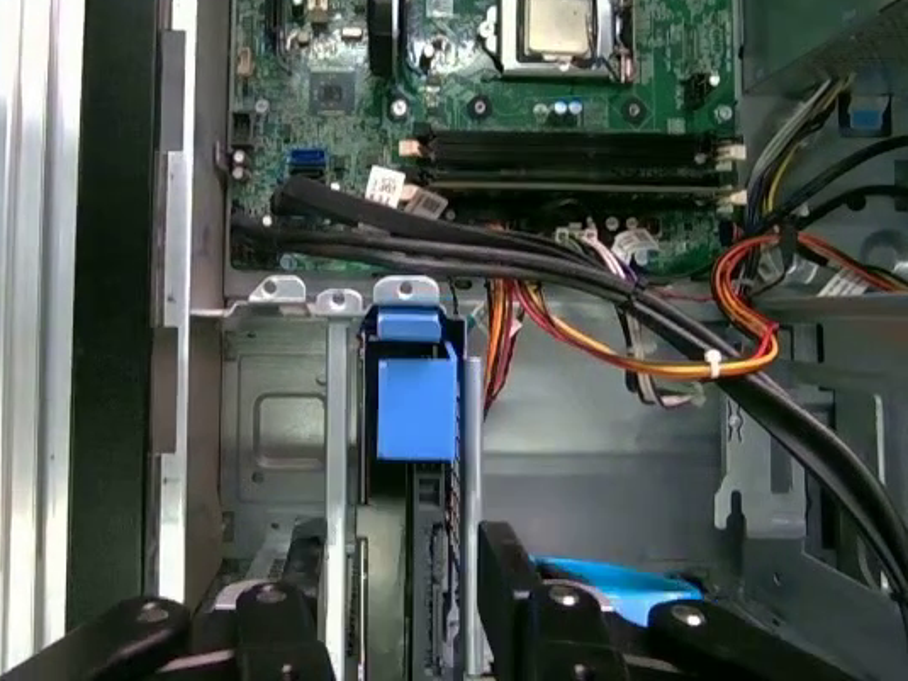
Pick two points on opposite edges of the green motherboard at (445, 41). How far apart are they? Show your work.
True span: about 24.6 cm
Edge pixels: (235, 41), (734, 41)
Span in pixels = 734 - 235 = 499 px
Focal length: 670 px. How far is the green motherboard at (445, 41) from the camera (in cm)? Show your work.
Distance from the camera = focal length * true span / span in pixels = 670 * 24.6 / 499 = 33.0 cm
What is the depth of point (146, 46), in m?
0.166
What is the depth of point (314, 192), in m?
0.261
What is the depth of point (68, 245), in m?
0.341
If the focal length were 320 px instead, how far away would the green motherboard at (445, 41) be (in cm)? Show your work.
Distance from the camera = focal length * true span / span in pixels = 320 * 24.6 / 499 = 15.8 cm
